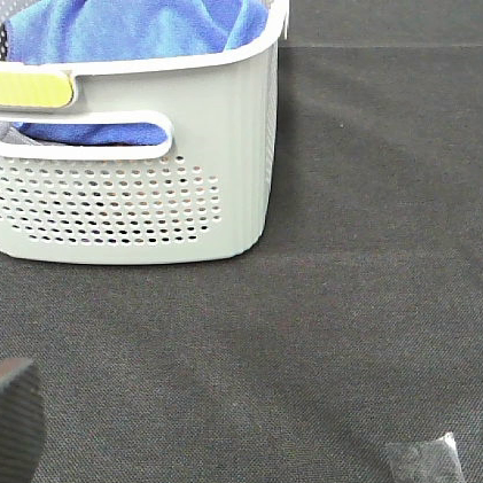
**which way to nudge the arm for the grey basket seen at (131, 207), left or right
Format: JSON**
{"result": "left"}

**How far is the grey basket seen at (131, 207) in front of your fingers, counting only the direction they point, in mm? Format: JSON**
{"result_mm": 306}

